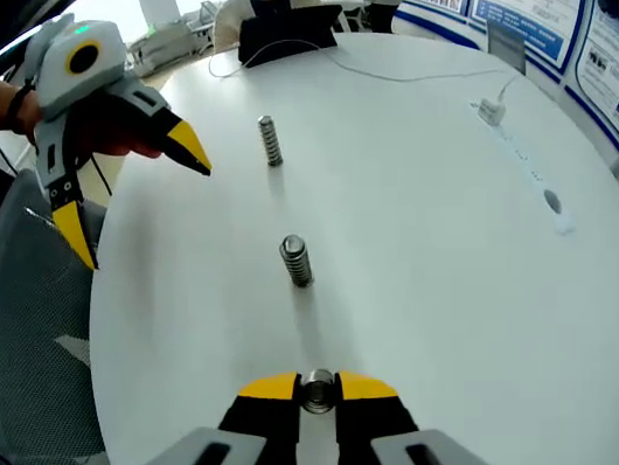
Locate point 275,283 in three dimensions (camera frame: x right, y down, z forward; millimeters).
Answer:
(-27, 39, 184)

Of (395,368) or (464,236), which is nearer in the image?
(395,368)

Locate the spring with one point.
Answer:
[317,389]

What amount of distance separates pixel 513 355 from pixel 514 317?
3.5cm

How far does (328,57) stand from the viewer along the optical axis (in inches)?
16.51

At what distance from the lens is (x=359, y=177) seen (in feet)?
0.77

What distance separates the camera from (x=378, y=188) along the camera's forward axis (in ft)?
0.74

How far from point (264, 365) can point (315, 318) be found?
0.05 meters

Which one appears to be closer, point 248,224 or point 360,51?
point 248,224

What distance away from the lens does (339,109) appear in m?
0.30

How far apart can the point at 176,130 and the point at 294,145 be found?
141mm

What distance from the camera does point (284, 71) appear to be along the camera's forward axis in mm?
388

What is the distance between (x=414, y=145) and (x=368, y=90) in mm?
142

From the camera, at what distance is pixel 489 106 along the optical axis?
263mm

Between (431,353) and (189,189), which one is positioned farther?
(189,189)

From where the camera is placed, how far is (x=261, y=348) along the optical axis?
6.28 inches

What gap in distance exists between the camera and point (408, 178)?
0.755ft

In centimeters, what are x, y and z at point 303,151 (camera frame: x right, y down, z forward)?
(-0.7, -8.9, 25.8)
